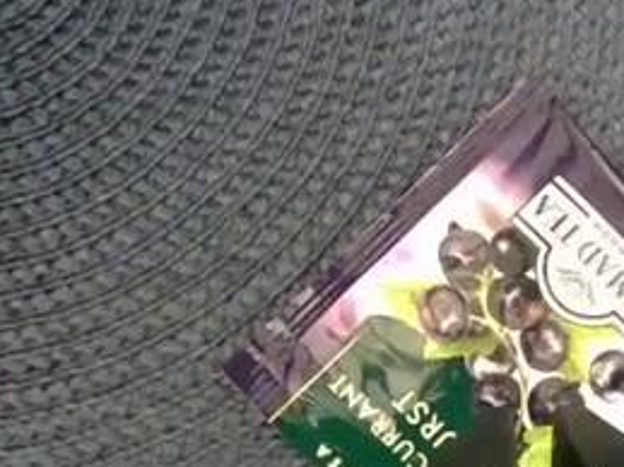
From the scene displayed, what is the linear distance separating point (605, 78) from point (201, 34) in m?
0.07

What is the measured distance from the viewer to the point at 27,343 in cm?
13.9

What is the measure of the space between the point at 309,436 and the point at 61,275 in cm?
5.0

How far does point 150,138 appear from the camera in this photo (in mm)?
145

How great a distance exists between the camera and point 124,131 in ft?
0.48

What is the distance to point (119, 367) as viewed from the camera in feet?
0.45

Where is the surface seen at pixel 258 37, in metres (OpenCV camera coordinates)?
(-0.009, -0.035, 0.147)

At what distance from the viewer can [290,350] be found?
0.14 meters

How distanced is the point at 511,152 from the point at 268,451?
6.8 centimetres

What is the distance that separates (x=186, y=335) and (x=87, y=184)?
0.03 m

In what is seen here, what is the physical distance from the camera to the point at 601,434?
89 mm

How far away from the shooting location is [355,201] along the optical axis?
0.459 feet

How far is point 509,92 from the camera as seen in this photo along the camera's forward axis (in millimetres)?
142

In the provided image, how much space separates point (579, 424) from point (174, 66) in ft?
0.31

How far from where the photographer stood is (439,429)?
0.425 ft

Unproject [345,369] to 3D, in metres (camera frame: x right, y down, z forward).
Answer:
(0.006, 0.023, 0.134)

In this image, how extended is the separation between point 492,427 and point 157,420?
6.4 cm

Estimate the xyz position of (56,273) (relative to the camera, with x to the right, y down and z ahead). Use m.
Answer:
(-0.042, 0.007, 0.141)
